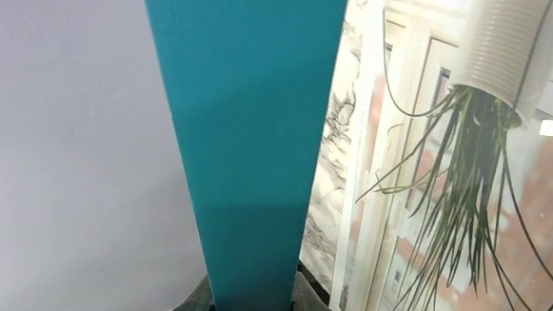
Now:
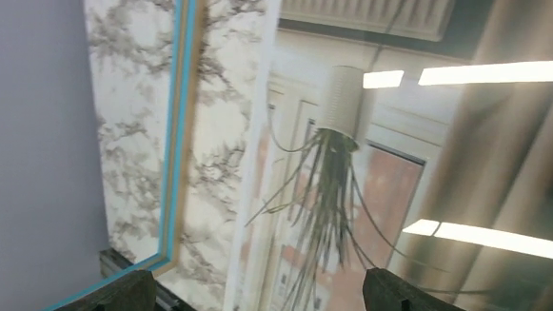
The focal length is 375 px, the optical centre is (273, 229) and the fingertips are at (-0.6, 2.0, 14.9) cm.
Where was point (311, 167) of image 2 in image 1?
[440, 142]
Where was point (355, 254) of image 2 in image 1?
[497, 279]
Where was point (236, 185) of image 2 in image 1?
[346, 148]
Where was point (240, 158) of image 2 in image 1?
[350, 114]
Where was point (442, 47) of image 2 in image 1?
out of view
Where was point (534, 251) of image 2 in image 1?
out of view
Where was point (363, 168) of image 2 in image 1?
[524, 159]
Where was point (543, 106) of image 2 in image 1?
out of view
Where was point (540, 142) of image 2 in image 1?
out of view
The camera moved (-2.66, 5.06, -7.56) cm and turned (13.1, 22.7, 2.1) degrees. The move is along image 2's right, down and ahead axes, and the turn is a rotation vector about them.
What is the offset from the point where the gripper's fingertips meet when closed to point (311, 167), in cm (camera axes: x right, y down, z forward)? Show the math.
In image 1: (440, 142)
Lens distortion: small
Without the rotation = (440, 142) rotated by (-13.1, -22.7, -2.1) degrees = (278, 231)
Parallax in y = 231 − 167 = 64 px
Pixels from centre = 231 − 229 = 2 px
Depth = (focal length × move down − pixels from centre × move ahead) ÷ parallax = (375 × 5.06 − 2 × (-7.56)) ÷ 64 = (1897.5 − (-15.12)) ÷ 64 = 1912.62 ÷ 64 = 29.9 cm
Right of the camera = (x − centre x) × depth ÷ focal length = (311 − 273) × 29.9 ÷ 375 = 3.0 cm
Down from the camera = (y − centre y) × depth ÷ focal length = (167 − 229) × 29.9 ÷ 375 = -4.9 cm
From the fingertips = (right, down, depth) − fingertips = (3.0, -4.9, 29.9) − (-0.6, 2.0, 14.9) = (3.6, -6.9, 15.0) cm
Between the fingers? no
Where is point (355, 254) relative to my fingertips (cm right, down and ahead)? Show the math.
In image 1: (497, 279)
Lens distortion: small
Without the rotation = (497, 279) rotated by (-13.1, -22.7, -2.1) degrees = (335, 353)
Parallax in y = 353 − 254 = 99 px
Pixels from centre = 353 − 229 = 124 px
Depth = (focal length × move down − pixels from centre × move ahead) ÷ parallax = (375 × 5.06 − 124 × (-7.56)) ÷ 99 = (1897.5 − (-937.44)) ÷ 99 = 2834.94 ÷ 99 = 28.6 cm
Right of the camera = (x − centre x) × depth ÷ focal length = (355 − 273) × 28.6 ÷ 375 = 6.3 cm
Down from the camera = (y − centre y) × depth ÷ focal length = (254 − 229) × 28.6 ÷ 375 = 1.9 cm
From the fingertips = (right, down, depth) − fingertips = (6.3, 1.9, 28.6) − (-0.6, 2.0, 14.9) = (6.9, -0.1, 13.7) cm
Between the fingers? no
